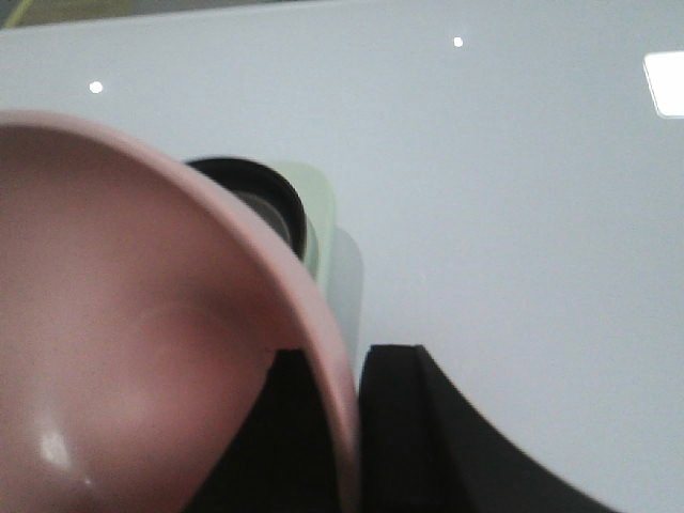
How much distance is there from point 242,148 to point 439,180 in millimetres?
196

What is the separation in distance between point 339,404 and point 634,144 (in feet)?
1.502

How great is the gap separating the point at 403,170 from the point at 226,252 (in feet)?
1.187

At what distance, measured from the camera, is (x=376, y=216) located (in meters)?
0.456

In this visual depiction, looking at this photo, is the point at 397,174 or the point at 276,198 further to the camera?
the point at 397,174

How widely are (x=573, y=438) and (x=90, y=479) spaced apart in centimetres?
30.0

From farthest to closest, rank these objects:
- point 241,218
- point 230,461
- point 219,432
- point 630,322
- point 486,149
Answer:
point 486,149 > point 630,322 > point 219,432 > point 241,218 > point 230,461

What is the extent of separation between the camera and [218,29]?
63.2cm

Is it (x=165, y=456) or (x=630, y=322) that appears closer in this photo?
(x=165, y=456)

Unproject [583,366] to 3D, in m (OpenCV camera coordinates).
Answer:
(0.168, 0.084, 0.365)

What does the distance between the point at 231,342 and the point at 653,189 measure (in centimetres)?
40.6

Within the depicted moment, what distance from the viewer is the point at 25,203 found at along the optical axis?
0.133 metres

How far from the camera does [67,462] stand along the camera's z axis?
0.491 feet

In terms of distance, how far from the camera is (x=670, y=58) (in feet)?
1.637

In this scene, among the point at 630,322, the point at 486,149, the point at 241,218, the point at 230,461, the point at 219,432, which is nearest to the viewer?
the point at 230,461

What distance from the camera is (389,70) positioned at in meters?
0.549

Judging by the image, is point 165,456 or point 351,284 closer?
point 165,456

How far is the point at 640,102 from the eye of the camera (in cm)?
47.7

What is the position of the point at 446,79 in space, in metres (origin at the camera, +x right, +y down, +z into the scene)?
(0.107, -0.165, 0.529)

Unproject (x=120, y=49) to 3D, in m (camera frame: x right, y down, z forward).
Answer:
(-0.264, -0.234, 0.640)

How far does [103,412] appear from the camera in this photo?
15.2 cm

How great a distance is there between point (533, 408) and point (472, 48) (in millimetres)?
367

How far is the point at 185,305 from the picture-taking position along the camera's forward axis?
15.0 centimetres
